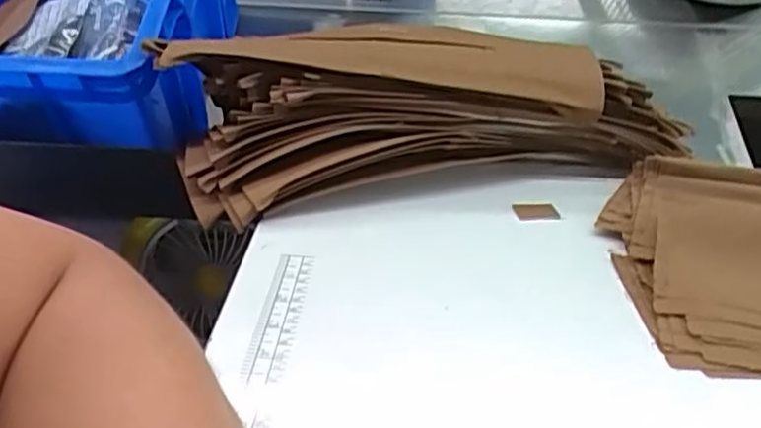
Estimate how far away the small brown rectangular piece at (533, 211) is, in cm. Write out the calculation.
Opposite edges: (513, 212), (558, 212)
True size ≈ 3.4 cm
Size in pixels = 558 - 513 = 45 px
Focal length ≈ 680 px
Depth = focal length * true size / size in pixels = 680 * 3.4 / 45 = 51.4 cm
